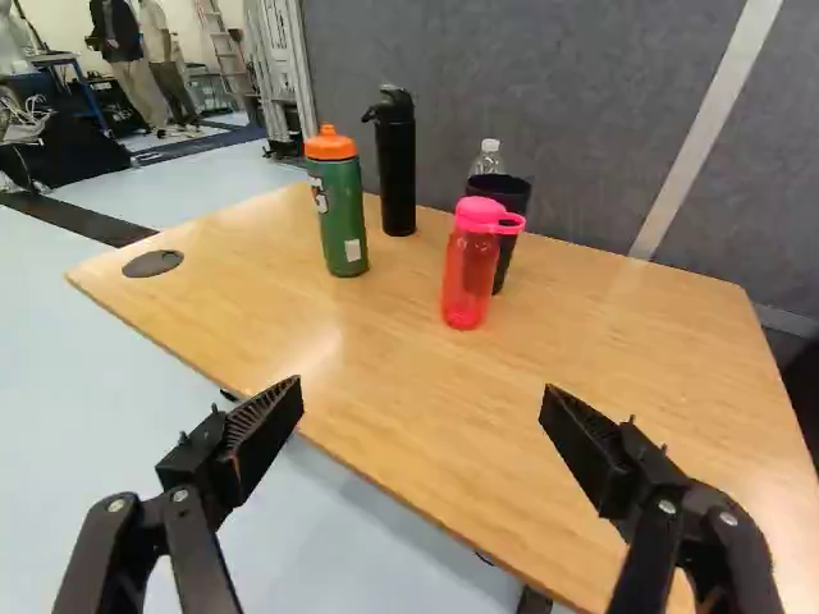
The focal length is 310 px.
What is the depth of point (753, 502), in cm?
26.9
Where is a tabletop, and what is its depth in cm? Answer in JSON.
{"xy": [204, 267], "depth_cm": 52.8}
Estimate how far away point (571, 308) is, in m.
0.48
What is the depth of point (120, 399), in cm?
110.8
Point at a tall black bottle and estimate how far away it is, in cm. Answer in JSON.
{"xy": [396, 166], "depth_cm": 55.8}
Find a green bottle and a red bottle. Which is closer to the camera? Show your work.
Green bottle: at (338, 211), depth ≈ 44.7 cm
Red bottle: at (470, 270), depth ≈ 37.5 cm
Compare the depths: 37.5 < 44.7
Closer to the camera: red bottle
